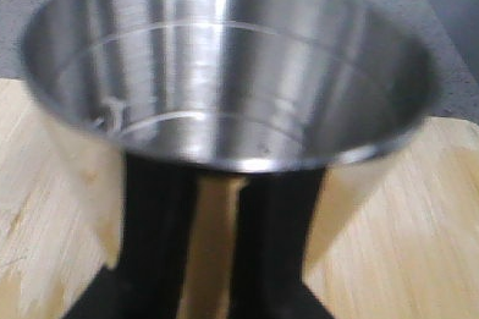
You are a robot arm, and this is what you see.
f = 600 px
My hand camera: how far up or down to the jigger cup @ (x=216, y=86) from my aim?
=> 4.2 cm up relative to the gripper axis.
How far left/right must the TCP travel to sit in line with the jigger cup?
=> Approximately 0.3 cm to the right.
